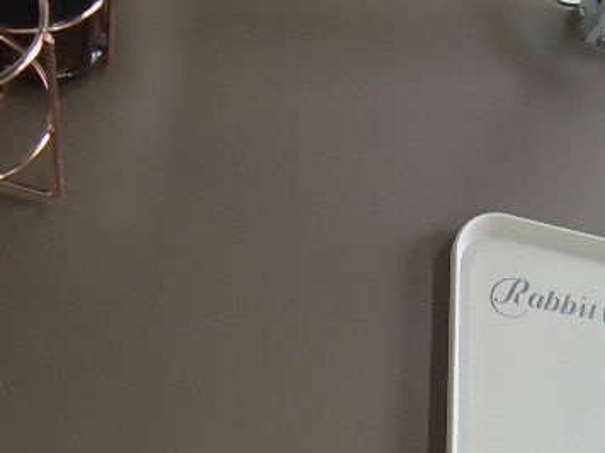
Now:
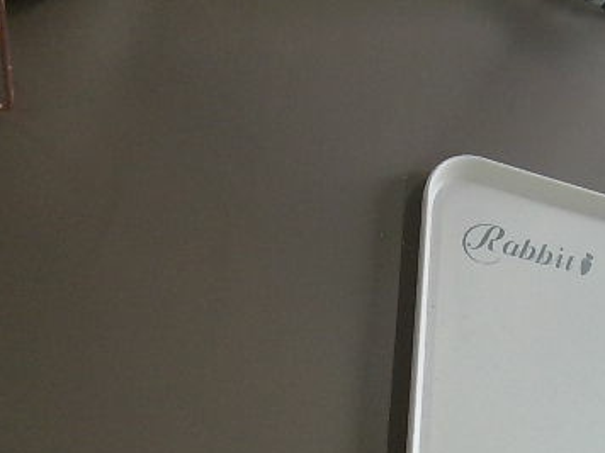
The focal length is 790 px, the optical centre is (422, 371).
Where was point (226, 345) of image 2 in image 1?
[272, 414]
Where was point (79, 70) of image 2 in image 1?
[120, 150]
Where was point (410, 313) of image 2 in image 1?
[443, 371]
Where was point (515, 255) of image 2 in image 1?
[541, 307]
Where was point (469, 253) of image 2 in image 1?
[497, 308]
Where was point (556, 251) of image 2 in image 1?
[579, 301]
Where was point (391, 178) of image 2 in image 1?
[420, 237]
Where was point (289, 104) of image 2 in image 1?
[320, 170]
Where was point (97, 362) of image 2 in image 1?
[153, 438]
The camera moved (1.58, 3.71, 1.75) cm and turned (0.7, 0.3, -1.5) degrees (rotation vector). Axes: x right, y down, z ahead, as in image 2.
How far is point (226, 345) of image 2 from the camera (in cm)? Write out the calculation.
In image 1: (272, 414)
Lens distortion: small
With the camera's turn undone = (272, 414) rotated by (-0.7, -0.3, 1.5) degrees = (266, 420)
Parallax in y = 420 - 345 = 75 px
Pixels from centre = 420 - 371 = 49 px
Depth = (focal length * move down - pixels from centre * move ahead) / parallax = (790 * 3.71 - 49 * 1.75) / 75 = (2930.9 - 85.75) / 75 = 2845.15 / 75 = 37.9 cm
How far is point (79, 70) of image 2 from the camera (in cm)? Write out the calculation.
In image 1: (120, 150)
Lens distortion: small
With the camera's turn undone = (120, 150) rotated by (-0.7, -0.3, 1.5) degrees = (122, 152)
Parallax in y = 152 - 70 = 82 px
Pixels from centre = 152 - 371 = -219 px
Depth = (focal length * move down - pixels from centre * move ahead) / parallax = (790 * 3.71 - (-219) * 1.75) / 82 = (2930.9 - (-383.25)) / 82 = 3314.15 / 82 = 40.4 cm
